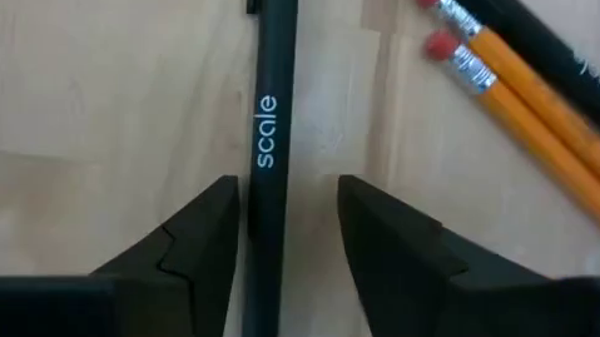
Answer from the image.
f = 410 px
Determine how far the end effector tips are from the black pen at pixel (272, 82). 3.1 centimetres
